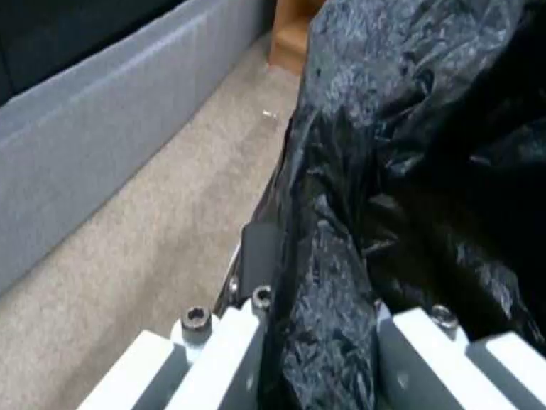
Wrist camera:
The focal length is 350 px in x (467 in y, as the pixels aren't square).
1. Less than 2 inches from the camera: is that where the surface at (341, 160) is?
no
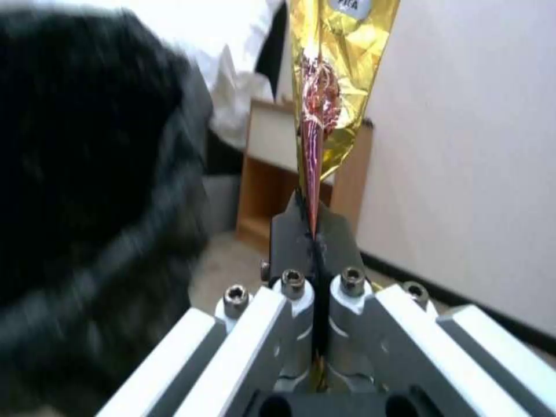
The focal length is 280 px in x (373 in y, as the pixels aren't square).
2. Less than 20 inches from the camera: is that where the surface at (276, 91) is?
no
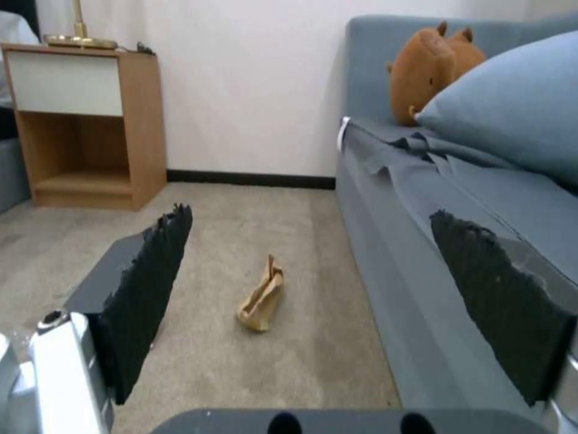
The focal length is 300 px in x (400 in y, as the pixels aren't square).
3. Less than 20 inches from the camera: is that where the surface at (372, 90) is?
no
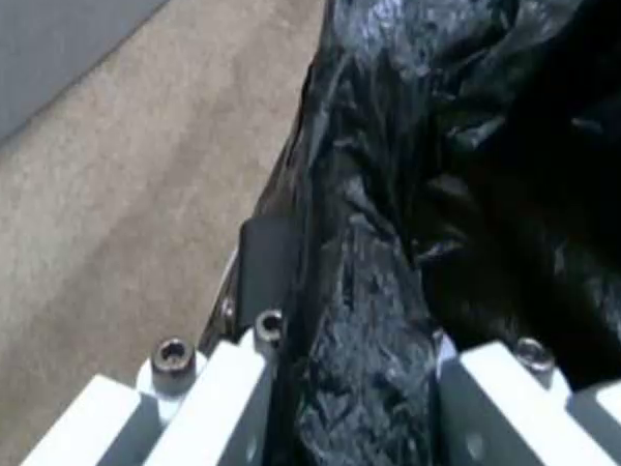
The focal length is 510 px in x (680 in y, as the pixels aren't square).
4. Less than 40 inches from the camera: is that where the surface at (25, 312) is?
yes
